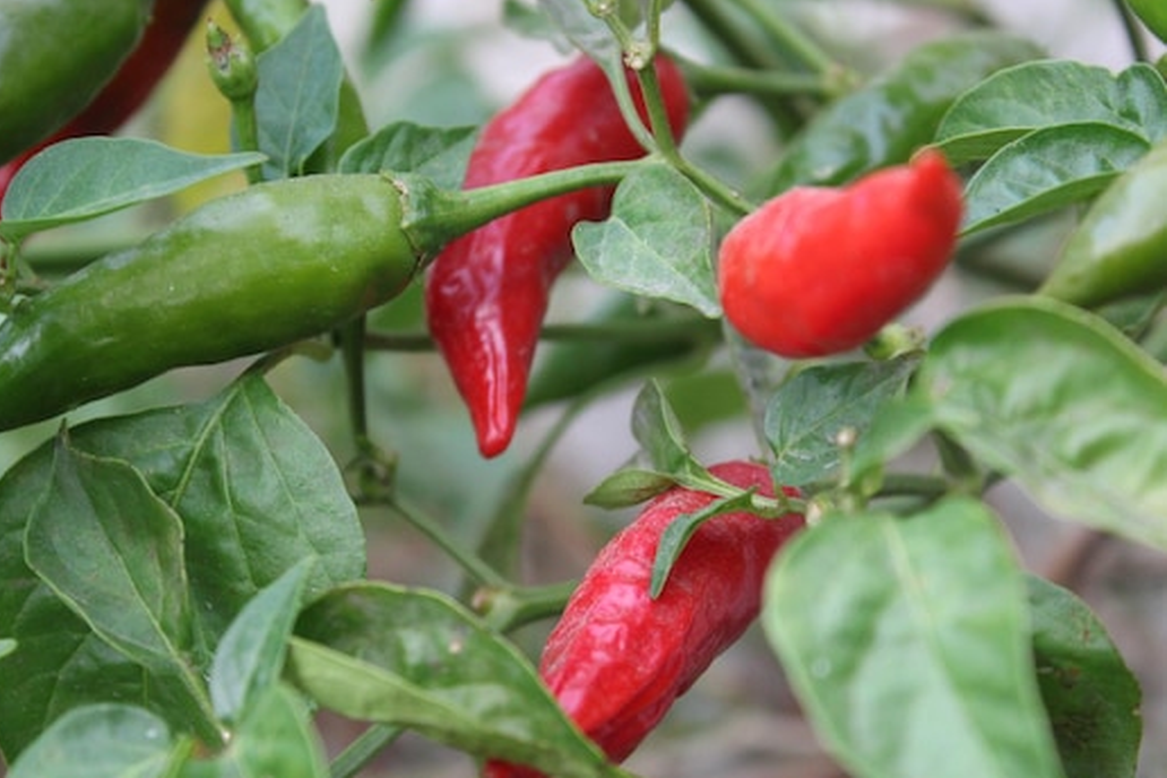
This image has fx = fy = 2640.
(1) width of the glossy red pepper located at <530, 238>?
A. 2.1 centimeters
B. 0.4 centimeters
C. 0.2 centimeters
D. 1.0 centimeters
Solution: A. 2.1 centimeters
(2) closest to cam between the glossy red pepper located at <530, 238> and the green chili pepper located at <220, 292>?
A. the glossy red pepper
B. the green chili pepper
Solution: B. the green chili pepper
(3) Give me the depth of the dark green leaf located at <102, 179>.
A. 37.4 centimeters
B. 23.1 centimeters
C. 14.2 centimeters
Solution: A. 37.4 centimeters
